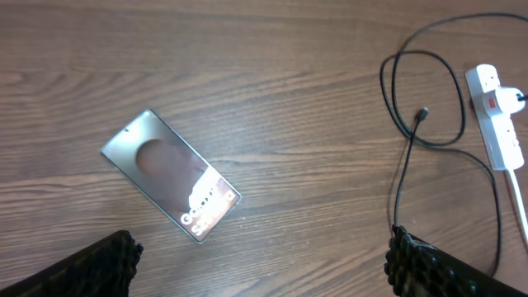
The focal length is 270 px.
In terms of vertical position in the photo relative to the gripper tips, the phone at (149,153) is further up.
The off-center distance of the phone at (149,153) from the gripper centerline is 0.140 meters to the left.
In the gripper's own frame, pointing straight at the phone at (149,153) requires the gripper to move down.
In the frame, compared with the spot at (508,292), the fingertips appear higher.
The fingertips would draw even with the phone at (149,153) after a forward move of 0.219 meters.
